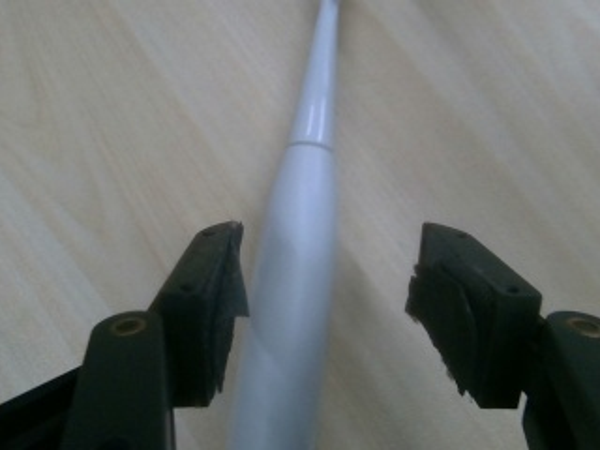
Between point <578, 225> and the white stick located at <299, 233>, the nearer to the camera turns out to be the white stick located at <299, 233>.
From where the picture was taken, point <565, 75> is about 0.162 m away.
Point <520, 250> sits 0.147 m from the camera.
